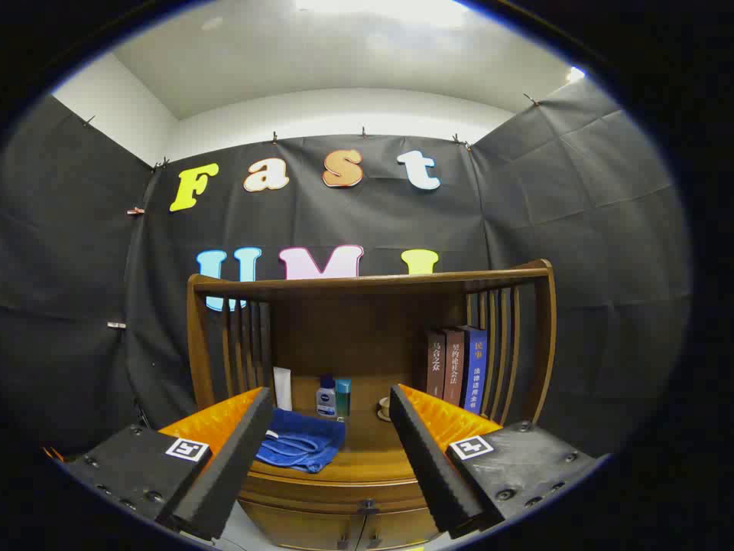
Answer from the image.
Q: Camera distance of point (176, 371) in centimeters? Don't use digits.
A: Eighty-eight centimetres.
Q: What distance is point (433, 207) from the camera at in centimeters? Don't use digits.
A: One hundred nineteen centimetres.
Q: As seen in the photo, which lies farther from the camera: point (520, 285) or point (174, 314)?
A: Point (174, 314).
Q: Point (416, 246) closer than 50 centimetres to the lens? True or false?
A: False.
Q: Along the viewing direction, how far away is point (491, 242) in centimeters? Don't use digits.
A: One hundred fifteen centimetres.
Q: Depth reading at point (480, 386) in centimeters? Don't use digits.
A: Forty-three centimetres.
